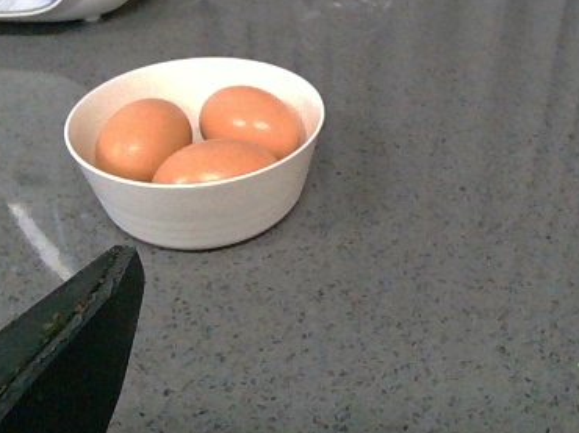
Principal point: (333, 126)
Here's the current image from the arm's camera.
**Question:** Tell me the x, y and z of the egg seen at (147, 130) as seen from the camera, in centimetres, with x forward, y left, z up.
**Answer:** (29.0, 8.7, -0.2)

